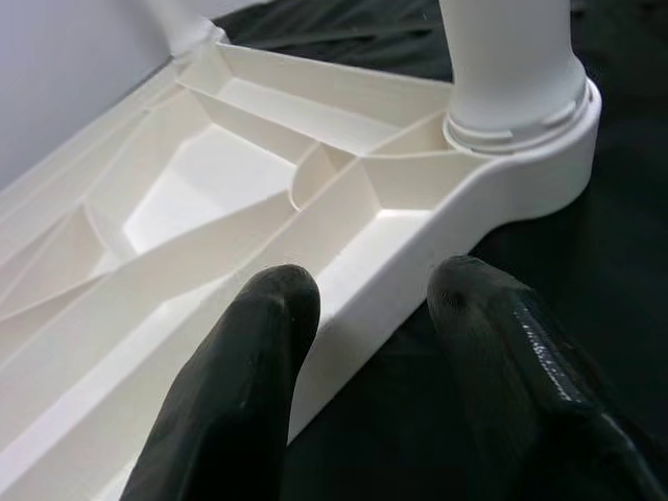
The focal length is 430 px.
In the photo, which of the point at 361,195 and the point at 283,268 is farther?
the point at 361,195

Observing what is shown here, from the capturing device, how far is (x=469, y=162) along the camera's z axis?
146mm

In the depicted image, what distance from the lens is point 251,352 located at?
62 millimetres

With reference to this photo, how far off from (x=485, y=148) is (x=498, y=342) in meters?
0.10

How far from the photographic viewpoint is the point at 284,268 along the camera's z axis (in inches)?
3.74

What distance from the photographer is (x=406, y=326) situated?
13.9 cm

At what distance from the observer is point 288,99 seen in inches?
11.41

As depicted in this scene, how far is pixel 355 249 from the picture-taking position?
170 mm

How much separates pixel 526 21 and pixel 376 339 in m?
0.10

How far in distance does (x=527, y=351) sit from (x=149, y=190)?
0.946 ft

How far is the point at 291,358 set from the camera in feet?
0.23

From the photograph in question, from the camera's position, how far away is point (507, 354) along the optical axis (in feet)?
0.20

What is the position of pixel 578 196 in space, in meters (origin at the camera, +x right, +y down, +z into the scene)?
(0.090, -0.020, 0.158)

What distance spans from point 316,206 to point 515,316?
0.11 m

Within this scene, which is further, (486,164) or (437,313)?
(486,164)

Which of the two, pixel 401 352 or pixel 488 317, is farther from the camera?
pixel 401 352

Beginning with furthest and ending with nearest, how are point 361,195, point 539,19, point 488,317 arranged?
point 361,195 > point 539,19 > point 488,317

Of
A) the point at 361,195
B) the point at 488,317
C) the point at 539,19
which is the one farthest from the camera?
the point at 361,195

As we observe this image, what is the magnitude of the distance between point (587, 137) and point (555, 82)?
0.02m

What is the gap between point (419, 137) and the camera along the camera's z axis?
166 millimetres

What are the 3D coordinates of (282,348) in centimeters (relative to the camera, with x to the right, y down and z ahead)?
(-0.9, 1.5, 6.7)

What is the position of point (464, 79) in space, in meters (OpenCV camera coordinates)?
(0.043, -0.057, 0.141)

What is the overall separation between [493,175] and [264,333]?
0.10 m
